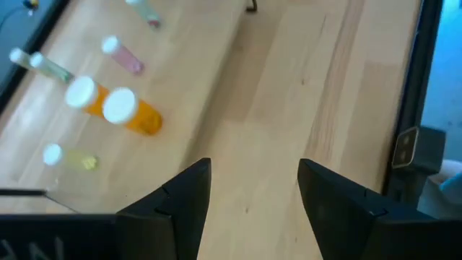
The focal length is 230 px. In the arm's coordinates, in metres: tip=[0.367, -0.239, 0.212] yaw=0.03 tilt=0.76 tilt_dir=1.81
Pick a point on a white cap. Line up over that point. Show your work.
White cap: at (120, 102)
Spot straight below the gripper: (273, 207)
Gap right in the image ≈ -0.168 m
Gap up in the image ≈ 0.114 m
Image right, in the arm's axes = (cos(yaw), sin(yaw)) = (cos(0.03), sin(0.03)) = (1.000, 0.030)
Image up, in the arm's axes = (-sin(yaw), cos(yaw)) = (-0.030, 1.000)
Move = gap right · image right + gap up · image up = -0.168 · (1.000, 0.030) + 0.114 · (-0.030, 1.000) = (-0.171, 0.109) m
New position = tip + move = (0.367, -0.239) + (-0.171, 0.109) = (0.196, -0.130) m
Length of the move = √((-0.171)² + 0.109²) = 0.203 m
Lined up before moving (within 0.02 m)? 0.203 ≥ 0.02, so no
